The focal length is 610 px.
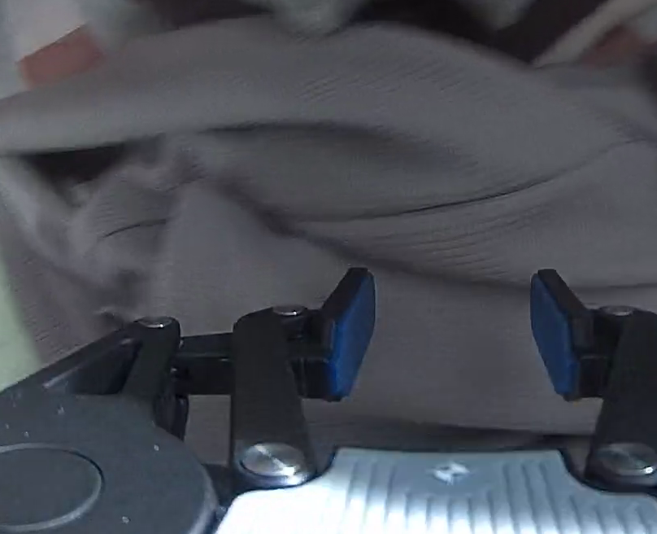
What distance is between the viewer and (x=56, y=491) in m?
0.063

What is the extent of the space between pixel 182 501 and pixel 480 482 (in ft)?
0.107

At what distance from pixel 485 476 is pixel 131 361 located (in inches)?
2.32

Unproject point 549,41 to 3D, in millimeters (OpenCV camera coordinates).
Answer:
(104, -106, 261)

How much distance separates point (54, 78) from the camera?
0.333m

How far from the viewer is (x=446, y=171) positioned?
184mm

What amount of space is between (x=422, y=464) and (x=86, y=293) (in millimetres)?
198

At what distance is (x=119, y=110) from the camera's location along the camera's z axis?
20.7 cm

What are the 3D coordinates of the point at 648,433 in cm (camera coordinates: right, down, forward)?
(3.7, 2.2, 6.5)

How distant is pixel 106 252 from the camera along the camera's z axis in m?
0.212

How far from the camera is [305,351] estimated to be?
10.4cm

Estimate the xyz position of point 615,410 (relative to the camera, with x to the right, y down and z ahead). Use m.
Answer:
(0.035, 0.020, 0.070)

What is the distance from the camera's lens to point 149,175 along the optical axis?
215 millimetres

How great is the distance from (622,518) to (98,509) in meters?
0.056

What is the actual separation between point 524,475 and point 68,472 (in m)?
0.052

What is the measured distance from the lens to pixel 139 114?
20.6cm

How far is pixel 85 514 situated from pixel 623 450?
6.1cm

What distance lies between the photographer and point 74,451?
69 millimetres
